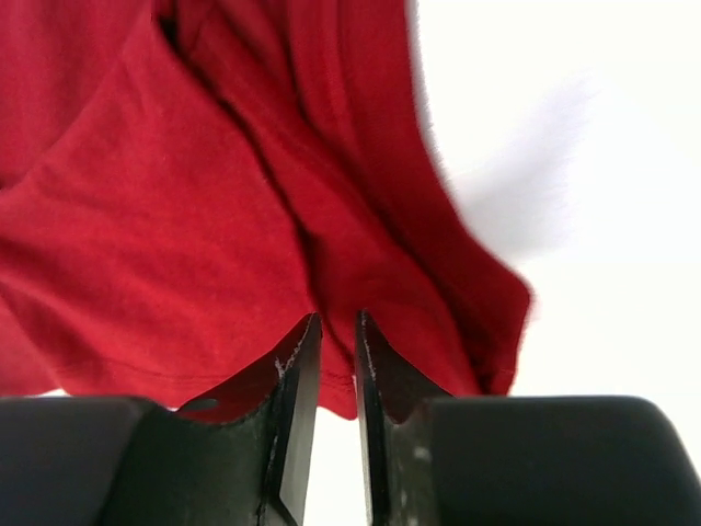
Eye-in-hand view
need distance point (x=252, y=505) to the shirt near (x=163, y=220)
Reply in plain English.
The vector from point (x=252, y=505) to the shirt near (x=163, y=220) has a length of 0.14 m.
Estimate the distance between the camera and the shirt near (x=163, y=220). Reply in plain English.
The scene depth at the shirt near (x=163, y=220) is 0.17 m.
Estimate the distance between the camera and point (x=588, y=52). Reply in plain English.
Point (x=588, y=52) appears at a camera distance of 0.10 m.
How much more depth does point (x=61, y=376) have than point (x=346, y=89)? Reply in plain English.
From the viewpoint, point (x=61, y=376) is farther than point (x=346, y=89) by approximately 0.11 m.
